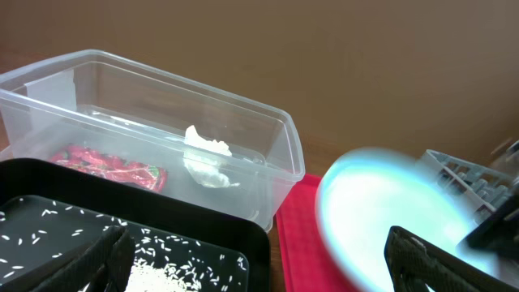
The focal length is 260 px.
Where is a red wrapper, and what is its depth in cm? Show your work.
Position in the image: (139, 174)
Edges: (59, 153), (165, 182)
Apparent size = sqrt((165 - 59)**2 + (182 - 153)**2) = 110 px
True size ~ 12.7 cm
Distance = focal length * true size / apparent size = 260 * 12.7 / 110 = 30.0 cm
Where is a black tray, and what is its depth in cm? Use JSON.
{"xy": [216, 234], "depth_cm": 28.6}
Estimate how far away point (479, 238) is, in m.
0.278
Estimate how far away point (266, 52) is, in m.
0.554
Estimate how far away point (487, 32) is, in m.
0.543
